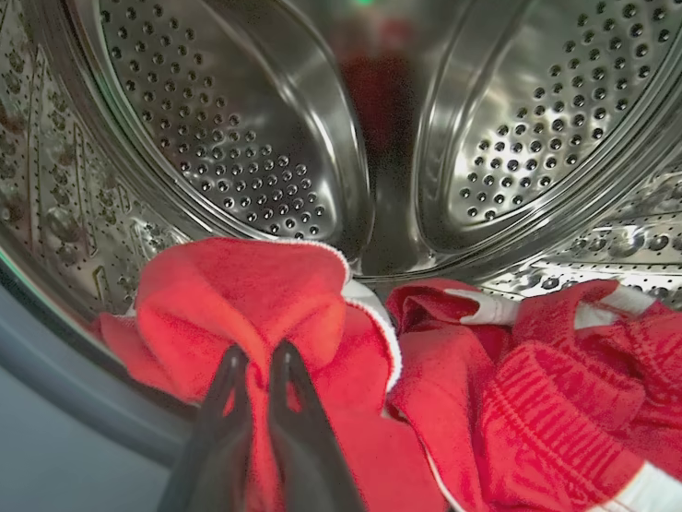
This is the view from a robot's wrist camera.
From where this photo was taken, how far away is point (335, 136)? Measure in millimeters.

366 mm

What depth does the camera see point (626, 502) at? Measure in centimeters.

12.0 cm

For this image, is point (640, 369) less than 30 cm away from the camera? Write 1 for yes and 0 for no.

1

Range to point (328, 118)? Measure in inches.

14.1 in

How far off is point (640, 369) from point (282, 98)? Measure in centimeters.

28.9 cm

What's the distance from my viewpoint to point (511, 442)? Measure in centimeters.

12.8 cm

